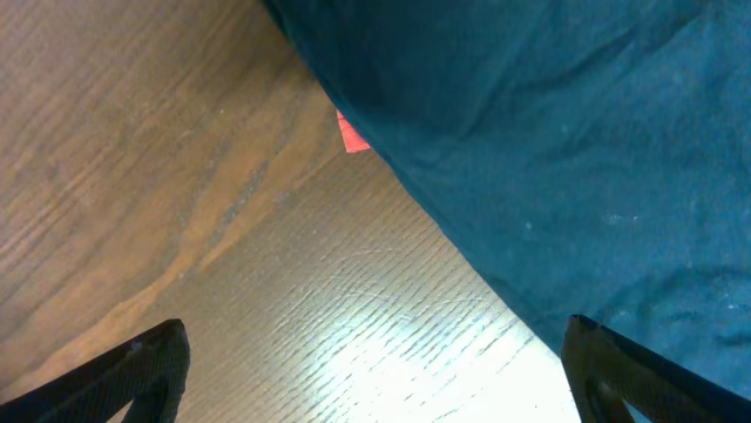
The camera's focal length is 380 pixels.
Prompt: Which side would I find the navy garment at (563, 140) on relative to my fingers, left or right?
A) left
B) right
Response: B)

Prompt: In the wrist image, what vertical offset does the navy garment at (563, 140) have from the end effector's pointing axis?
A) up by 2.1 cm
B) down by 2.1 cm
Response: A)

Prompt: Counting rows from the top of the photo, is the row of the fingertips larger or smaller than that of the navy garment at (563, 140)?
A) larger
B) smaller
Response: A)

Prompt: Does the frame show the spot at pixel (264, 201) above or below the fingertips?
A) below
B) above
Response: B)

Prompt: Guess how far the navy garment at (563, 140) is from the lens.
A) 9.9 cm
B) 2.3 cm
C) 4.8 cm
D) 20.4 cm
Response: D)

